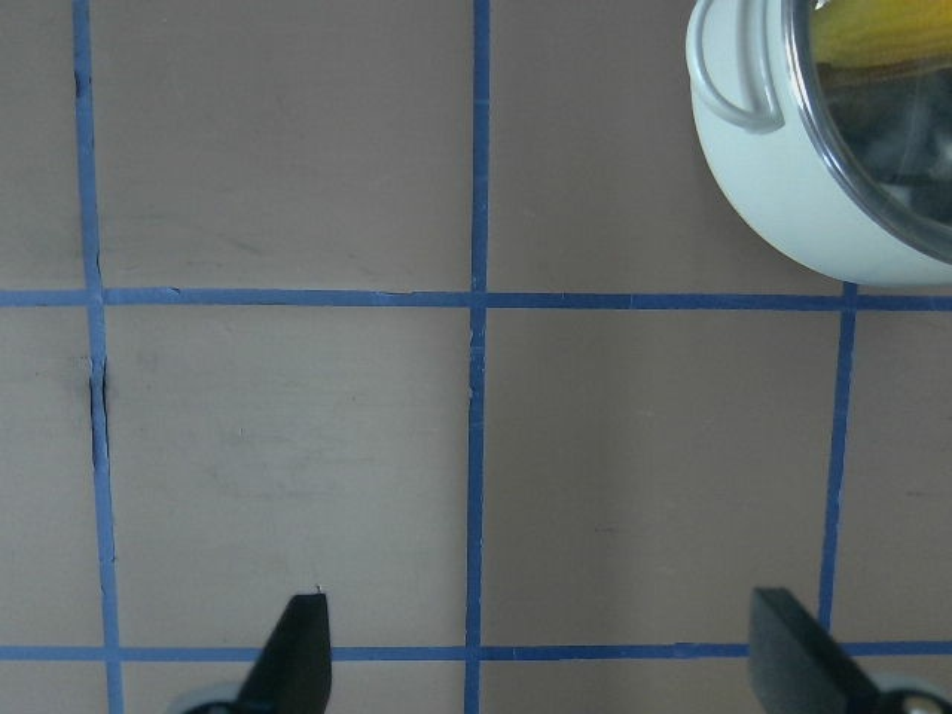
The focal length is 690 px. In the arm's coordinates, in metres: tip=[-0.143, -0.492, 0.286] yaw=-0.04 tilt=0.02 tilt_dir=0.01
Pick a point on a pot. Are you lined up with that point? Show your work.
Pot: pixel (821, 97)
Spot straight below the gripper: (489, 402)
Offset right in the image: about 0.141 m
Offset up in the image: about 0.155 m
Image right, in the arm's axes = (cos(yaw), sin(yaw)) = (cos(-0.04), sin(-0.04)) = (0.999, -0.040)
Image up, in the arm's axes = (-sin(yaw), cos(yaw)) = (0.040, 0.999)
Move = offset right * image right + offset up * image up = 0.141 * (0.999, -0.040) + 0.155 * (0.040, 0.999) = (0.147, 0.149) m
Target = tip + move = (-0.143, -0.492) + (0.147, 0.149) = (0.004, -0.343) m
Length of the move = sqrt(0.147^2 + 0.149^2) = 0.209 m
Lined up (within 0.02 m)? 0.209 >= 0.02, so no
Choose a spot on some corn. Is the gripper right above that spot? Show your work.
Corn: pixel (854, 33)
Spot straight below the gripper: (489, 402)
Offset right in the image: about 0.181 m
Offset up in the image: about 0.199 m
Image right, in the arm's axes = (cos(yaw), sin(yaw)) = (cos(-0.04), sin(-0.04)) = (0.999, -0.040)
Image up, in the arm's axes = (-sin(yaw), cos(yaw)) = (0.040, 0.999)
Move = offset right * image right + offset up * image up = 0.181 * (0.999, -0.040) + 0.199 * (0.040, 0.999) = (0.189, 0.192) m
Target = tip + move = (-0.143, -0.492) + (0.189, 0.192) = (0.046, -0.300) m
Length of the move = sqrt(0.189^2 + 0.192^2) = 0.269 m
Lined up (within 0.02 m)? 0.269 >= 0.02, so no
